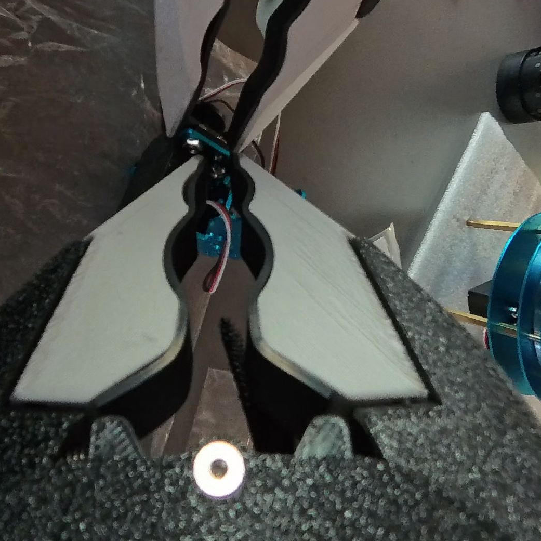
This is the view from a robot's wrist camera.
<question>How far is point [397, 474] from where the picture was taken? Roughly is fine.</question>
<answer>0.06 meters</answer>
<question>Identify the one closer to the camera: point [268, 209] or point [393, 76].</question>
<answer>point [268, 209]</answer>
<question>What distance is point [248, 366] from the camera at? Roughly is fine.</question>
<answer>0.08 meters</answer>
<question>Where along the depth axis is point [162, 12], counting from the camera? Roughly is fine.</question>
<answer>0.11 meters</answer>
<question>please estimate depth for point [378, 213]
Roughly is fine.</question>
<answer>0.28 meters</answer>
<question>Estimate depth: point [365, 185]. Roughly is fine.</question>
<answer>0.27 meters</answer>
